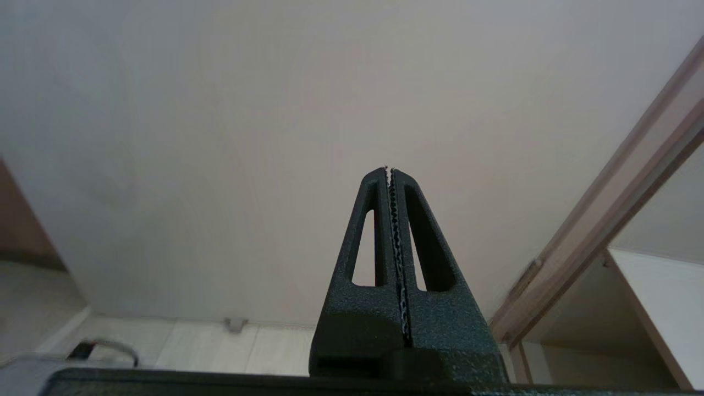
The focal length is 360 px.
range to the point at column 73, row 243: 25.4 inches
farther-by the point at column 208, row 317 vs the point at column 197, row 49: 15.0 inches
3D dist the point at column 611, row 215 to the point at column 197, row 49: 26.7 inches
